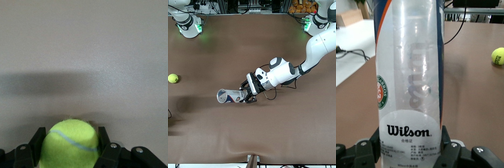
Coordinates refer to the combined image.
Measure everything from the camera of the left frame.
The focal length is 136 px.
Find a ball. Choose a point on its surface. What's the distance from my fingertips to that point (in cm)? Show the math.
Where the fingertips would meet: pixel (72, 133), depth ≈ 16.4 cm
Ball: pixel (69, 150), depth ≈ 11.5 cm
Forward = object depth - fingertip depth = 11.5 - 16.4 = -4.9 cm
Right of the fingertips ≈ 0.1 cm
Down from the fingertips ≈ -0.3 cm
Distance = √(forward² + right² + down²) = √((-4.9)² + 0.1² + (-0.3)²) = 4.9 cm
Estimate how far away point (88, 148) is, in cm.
11.8
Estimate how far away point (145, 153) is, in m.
0.100
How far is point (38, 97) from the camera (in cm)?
16.8
